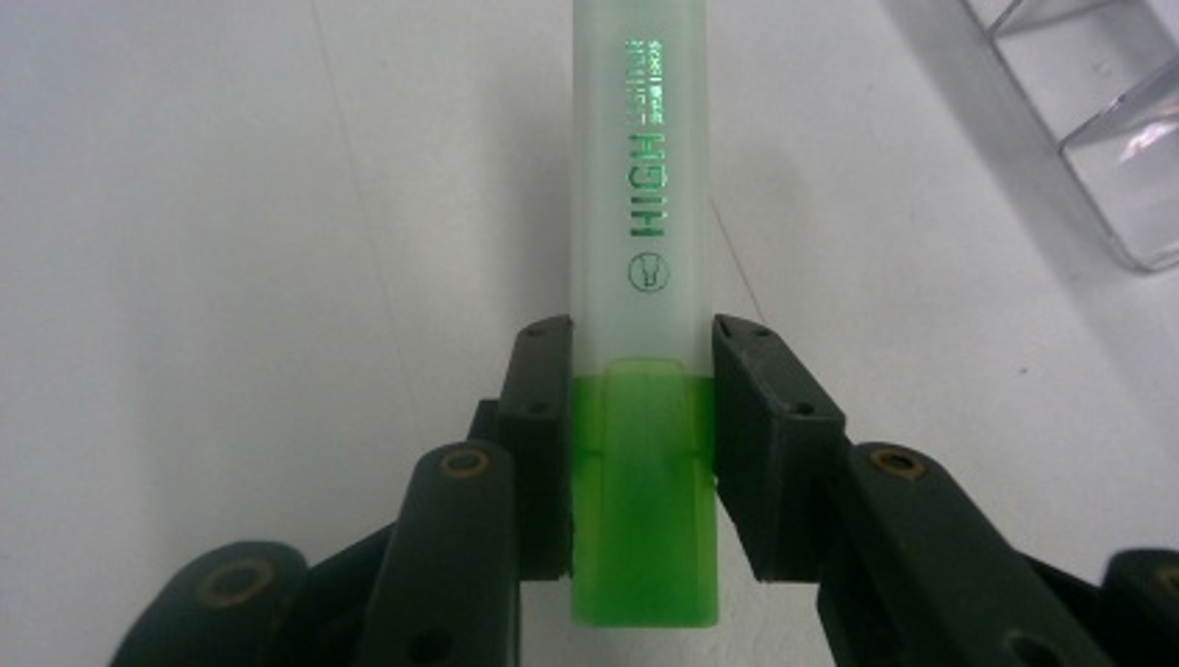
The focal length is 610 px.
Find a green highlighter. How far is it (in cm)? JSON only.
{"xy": [643, 498], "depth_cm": 8.1}
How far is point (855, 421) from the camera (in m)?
0.150
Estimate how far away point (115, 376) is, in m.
0.148
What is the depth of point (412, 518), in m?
0.061
